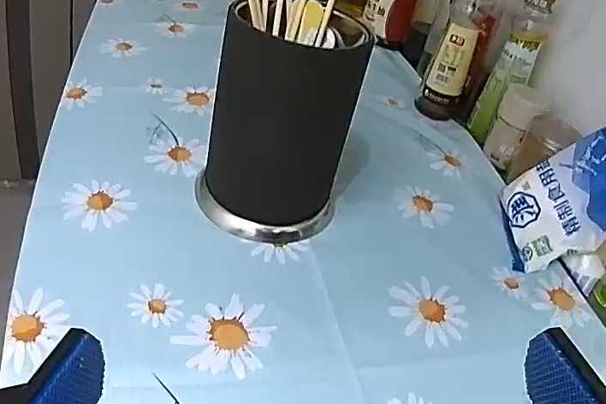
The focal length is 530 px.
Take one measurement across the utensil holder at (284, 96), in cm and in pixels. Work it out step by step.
Physical size ~ 10.0 cm
Edges: (213, 111), (347, 135)
Apparent size = sqrt((347 - 213)**2 + (135 - 111)**2) = 136 px
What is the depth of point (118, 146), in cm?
46.7
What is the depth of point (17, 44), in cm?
128.9
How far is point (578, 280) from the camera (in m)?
0.451
